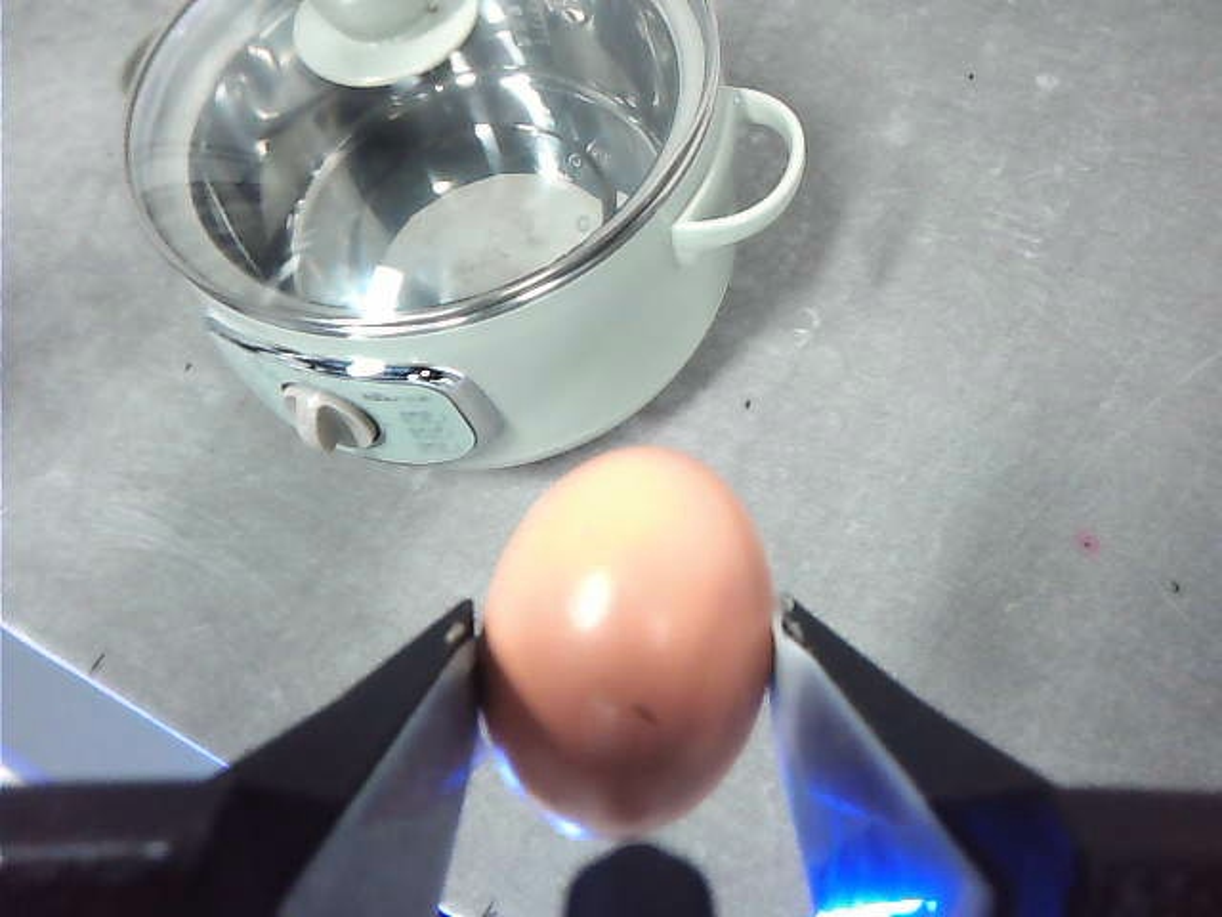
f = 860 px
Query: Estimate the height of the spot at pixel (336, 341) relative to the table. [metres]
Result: 0.131 meters
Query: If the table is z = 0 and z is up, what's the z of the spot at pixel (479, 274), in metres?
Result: 0.029 meters
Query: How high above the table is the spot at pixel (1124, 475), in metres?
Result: 0.000 meters
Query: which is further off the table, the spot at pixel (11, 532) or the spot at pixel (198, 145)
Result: the spot at pixel (198, 145)
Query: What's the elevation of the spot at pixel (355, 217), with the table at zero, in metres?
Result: 0.037 meters
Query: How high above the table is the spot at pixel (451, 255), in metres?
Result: 0.026 meters
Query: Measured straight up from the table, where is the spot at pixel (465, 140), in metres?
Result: 0.033 meters
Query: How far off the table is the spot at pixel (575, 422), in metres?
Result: 0.049 meters
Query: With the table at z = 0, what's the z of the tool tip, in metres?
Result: 0.246 meters
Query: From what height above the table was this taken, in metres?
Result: 0.378 meters
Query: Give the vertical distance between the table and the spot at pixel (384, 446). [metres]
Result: 0.068 meters
